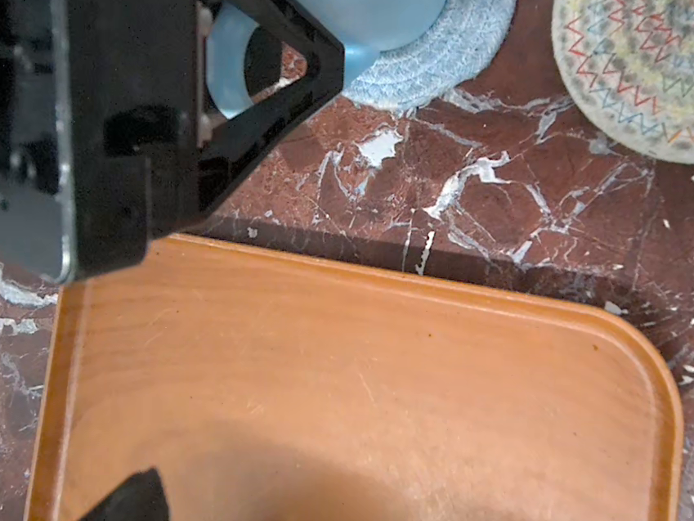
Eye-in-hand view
[request] If I'm looking through this camera, how far away is pixel (589,159) in cm? A rough figure will do.
[reply] 21 cm
[request] How much further from the camera does pixel (221,329) appear to be than pixel (480,8) in cm? A rough figure will do.
[reply] 7 cm
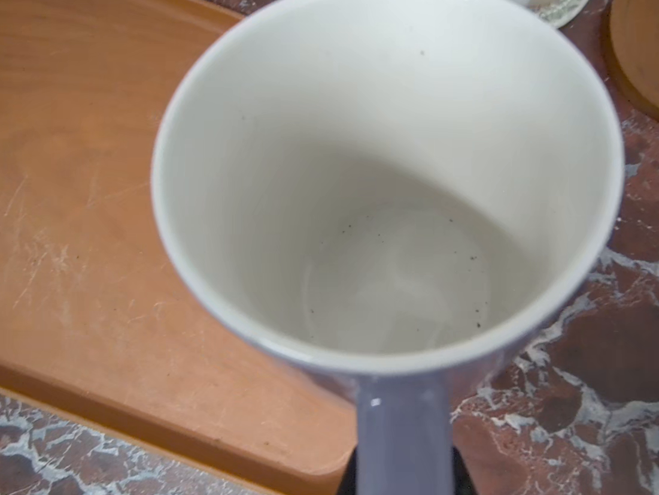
[request] If I'm looking through this camera, how far away is pixel (279,112) in cm? A rough figure will do.
[reply] 10 cm
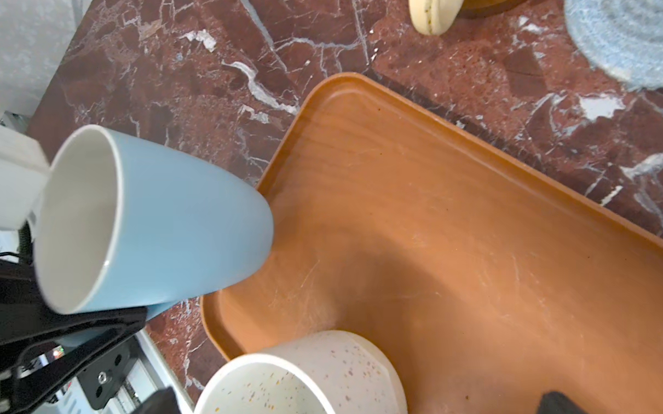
[request] If I'm looking through this camera, how far away is pixel (640,208) in cm? A rough figure will do.
[reply] 19 cm
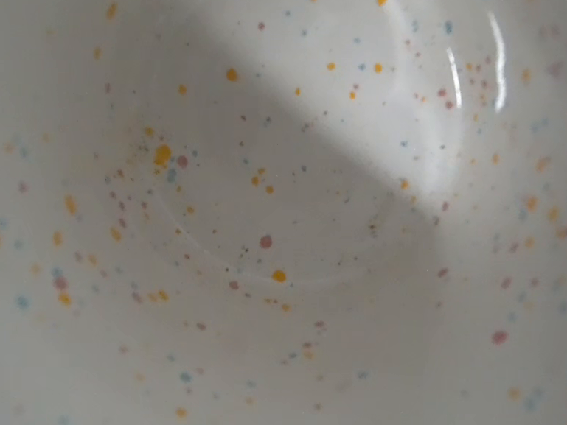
[request] If I'm looking through this camera, how far away is pixel (425,85) in cm? A rough figure will do.
[reply] 12 cm
